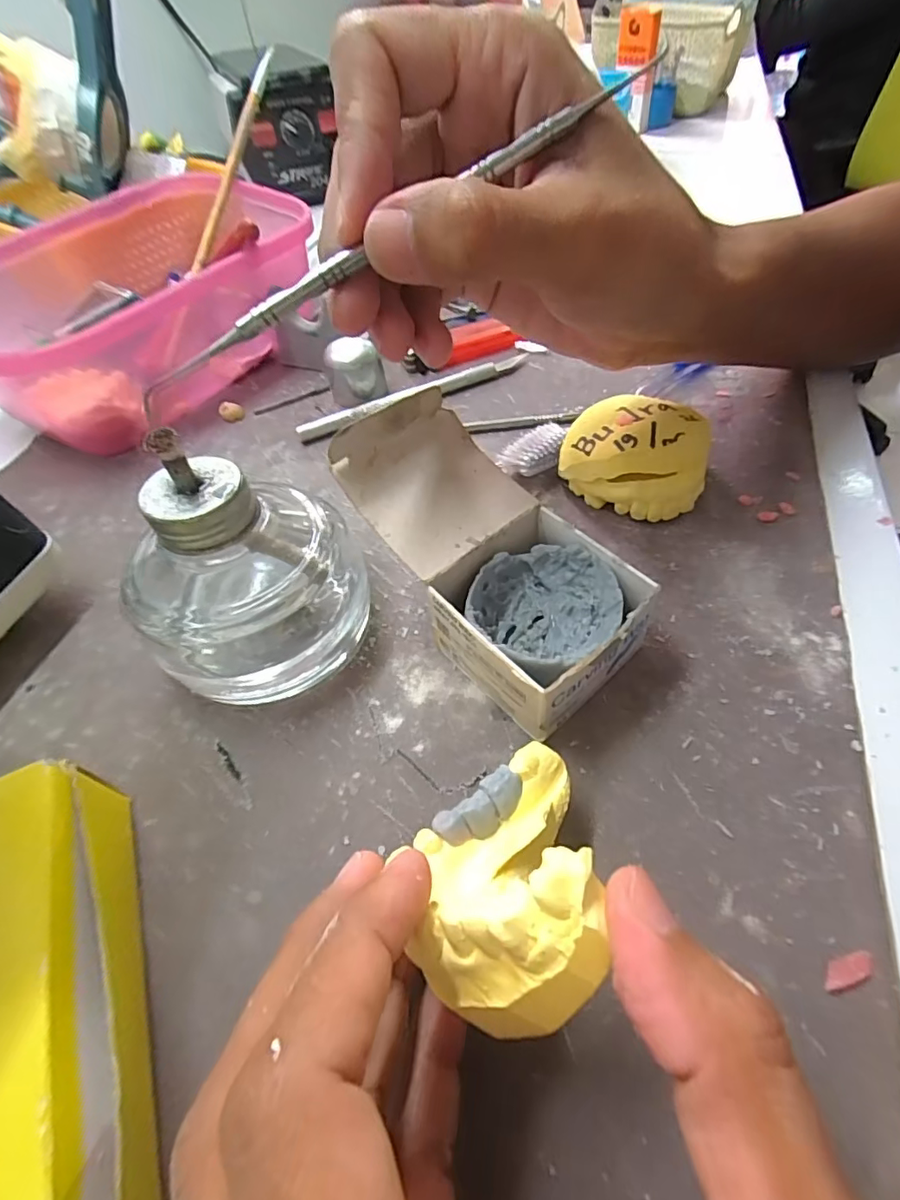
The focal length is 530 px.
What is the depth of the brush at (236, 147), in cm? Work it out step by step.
Opposite edges: (270, 46), (195, 274)
Real size parallel to the image plane ≈ 14.6 cm
Size in pixels = √((270 − 195)² + (274 − 46)²) = 240 px
Depth = focal length × real size / size in pixels = 530 × 14.6 / 240 = 32.2 cm
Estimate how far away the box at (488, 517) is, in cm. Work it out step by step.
Opposite edges: (350, 423), (613, 677)
Real size parallel to the image plane ≈ 12.3 cm
Size in pixels = √((613 − 350)² + (677 − 423)²) = 366 px
Depth = focal length × real size / size in pixels = 530 × 12.3 / 366 = 17.8 cm
